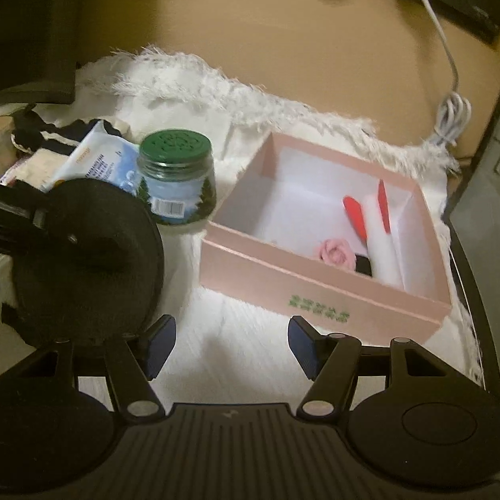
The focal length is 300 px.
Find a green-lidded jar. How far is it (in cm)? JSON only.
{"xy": [175, 175], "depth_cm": 24.4}
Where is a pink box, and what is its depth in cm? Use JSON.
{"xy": [283, 207], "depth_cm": 33.9}
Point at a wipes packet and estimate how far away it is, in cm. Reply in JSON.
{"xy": [106, 157], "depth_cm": 28.5}
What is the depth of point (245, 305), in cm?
24.0
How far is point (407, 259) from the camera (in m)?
0.29
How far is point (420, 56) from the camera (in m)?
0.28
